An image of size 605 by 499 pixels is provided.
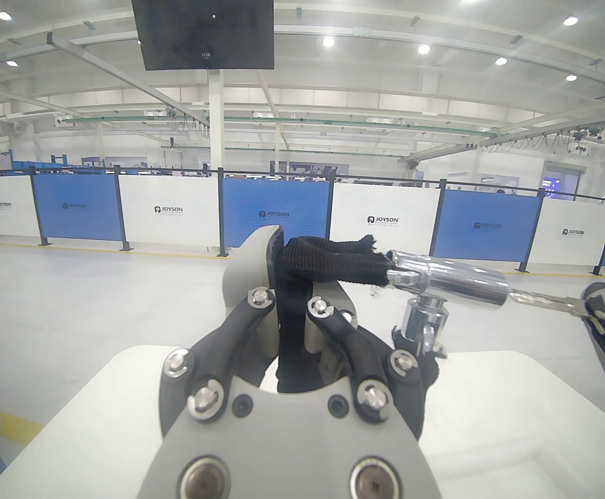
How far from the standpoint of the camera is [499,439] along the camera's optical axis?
1.068 ft

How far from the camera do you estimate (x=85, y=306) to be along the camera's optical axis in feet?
5.415

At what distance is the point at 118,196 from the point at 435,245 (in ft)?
14.031

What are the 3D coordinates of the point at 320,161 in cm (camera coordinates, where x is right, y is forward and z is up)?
(70.0, 582.4, 226.4)

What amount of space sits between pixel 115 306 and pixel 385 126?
605.1cm

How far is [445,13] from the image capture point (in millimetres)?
2774

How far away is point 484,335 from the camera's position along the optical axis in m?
1.644

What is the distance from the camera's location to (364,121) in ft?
17.536

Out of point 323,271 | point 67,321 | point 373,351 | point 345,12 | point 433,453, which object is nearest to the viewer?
point 373,351

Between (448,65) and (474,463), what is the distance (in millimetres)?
5764

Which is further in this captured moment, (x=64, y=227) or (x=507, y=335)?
(x=64, y=227)

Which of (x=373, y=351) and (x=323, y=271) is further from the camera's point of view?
(x=323, y=271)

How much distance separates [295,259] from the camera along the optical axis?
0.104m

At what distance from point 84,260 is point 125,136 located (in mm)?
4377

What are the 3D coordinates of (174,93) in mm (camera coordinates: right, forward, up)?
(-2678, 4895, 3501)

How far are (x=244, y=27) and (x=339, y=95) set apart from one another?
10.661 feet

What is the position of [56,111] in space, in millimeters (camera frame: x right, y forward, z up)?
(-5449, 4652, 3156)

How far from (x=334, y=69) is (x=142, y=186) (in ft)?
13.196

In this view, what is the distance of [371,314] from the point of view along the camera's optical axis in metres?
1.896

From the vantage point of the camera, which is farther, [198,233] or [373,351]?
[198,233]

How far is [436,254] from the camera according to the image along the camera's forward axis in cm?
294.9

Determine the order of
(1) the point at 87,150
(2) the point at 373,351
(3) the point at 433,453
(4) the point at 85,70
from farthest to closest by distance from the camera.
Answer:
(1) the point at 87,150 > (4) the point at 85,70 > (3) the point at 433,453 > (2) the point at 373,351

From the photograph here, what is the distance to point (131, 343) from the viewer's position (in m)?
1.309
